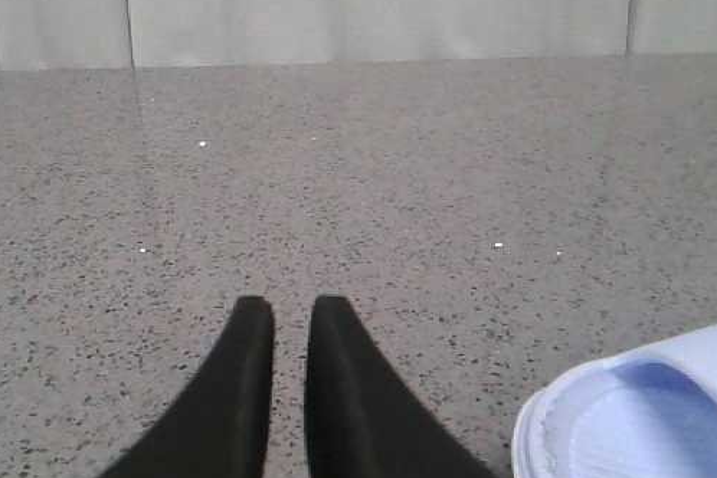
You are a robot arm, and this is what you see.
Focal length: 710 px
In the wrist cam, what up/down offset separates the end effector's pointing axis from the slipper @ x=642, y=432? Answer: 7.3 centimeters down
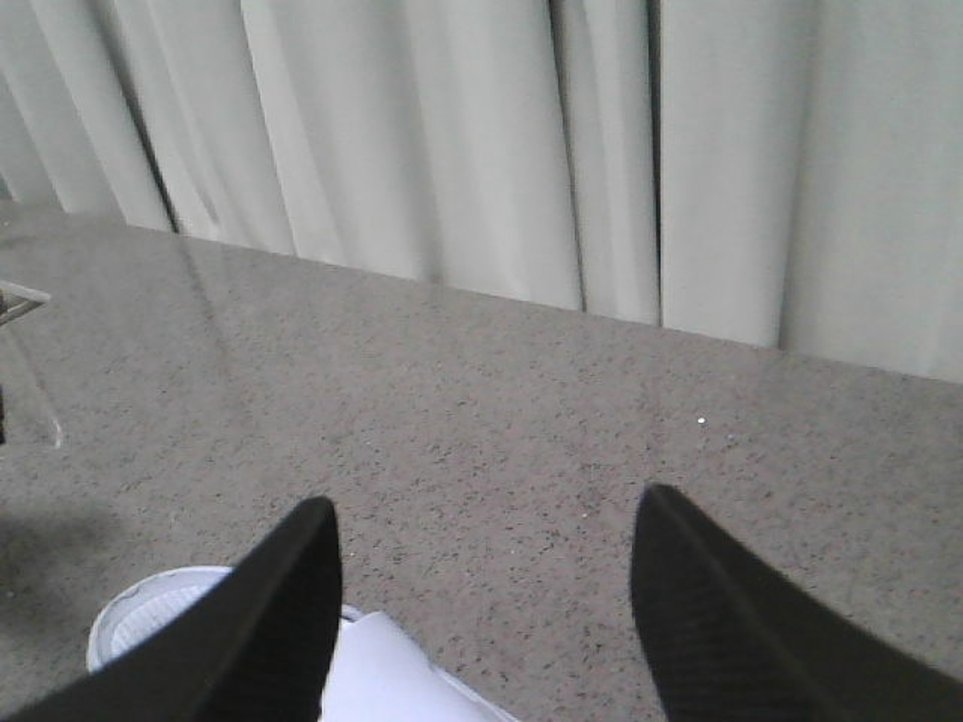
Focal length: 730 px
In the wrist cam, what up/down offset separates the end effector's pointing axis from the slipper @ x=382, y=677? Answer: 14.6 centimeters down
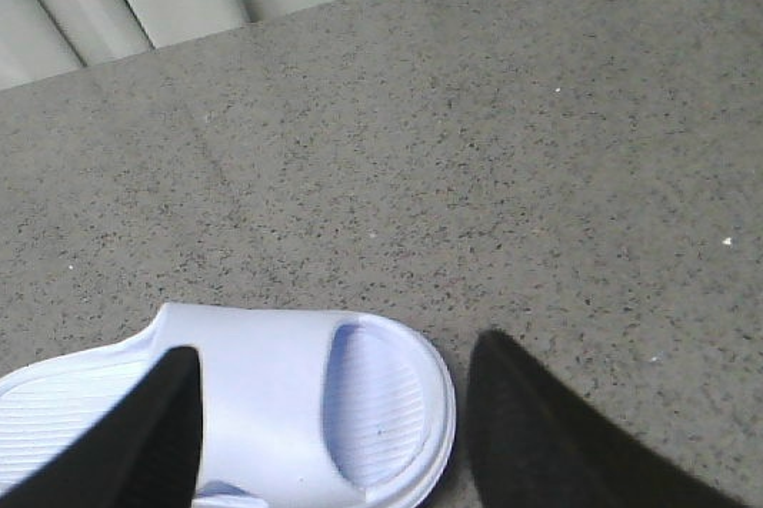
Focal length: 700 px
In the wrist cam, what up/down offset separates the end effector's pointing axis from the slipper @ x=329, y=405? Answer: 10.6 centimeters down
